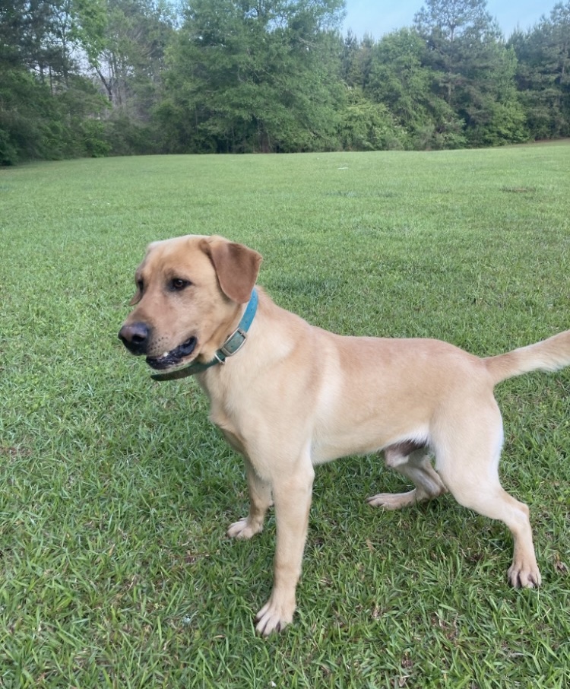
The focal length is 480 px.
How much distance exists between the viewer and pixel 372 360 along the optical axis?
2348 millimetres

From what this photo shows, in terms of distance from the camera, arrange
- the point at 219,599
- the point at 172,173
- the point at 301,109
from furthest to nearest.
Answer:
the point at 301,109, the point at 172,173, the point at 219,599

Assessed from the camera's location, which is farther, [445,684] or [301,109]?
[301,109]

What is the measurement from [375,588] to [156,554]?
1067 mm

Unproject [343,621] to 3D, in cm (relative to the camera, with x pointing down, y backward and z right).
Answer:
(119, -206, 25)

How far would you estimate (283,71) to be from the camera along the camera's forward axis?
45406 mm

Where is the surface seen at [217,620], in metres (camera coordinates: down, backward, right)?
(1.19, -2.08, -0.29)

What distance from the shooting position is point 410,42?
5681 cm

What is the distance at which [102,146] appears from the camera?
1570 inches

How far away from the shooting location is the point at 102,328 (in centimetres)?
480

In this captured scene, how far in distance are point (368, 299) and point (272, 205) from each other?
7.28 metres

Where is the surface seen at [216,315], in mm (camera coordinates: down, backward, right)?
(-128, -2096, -300)

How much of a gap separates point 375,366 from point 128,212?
413 inches

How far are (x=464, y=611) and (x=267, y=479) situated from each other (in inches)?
40.3

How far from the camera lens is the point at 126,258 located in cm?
712

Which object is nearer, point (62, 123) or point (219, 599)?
point (219, 599)

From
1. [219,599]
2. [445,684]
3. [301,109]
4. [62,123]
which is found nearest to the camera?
[445,684]

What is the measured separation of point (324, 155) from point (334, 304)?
27.9 metres

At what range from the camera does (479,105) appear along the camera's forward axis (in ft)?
178

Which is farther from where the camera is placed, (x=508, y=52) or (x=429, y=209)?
(x=508, y=52)

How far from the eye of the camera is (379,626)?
2.02m

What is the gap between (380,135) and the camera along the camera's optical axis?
48.8 meters

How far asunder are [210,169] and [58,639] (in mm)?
23154
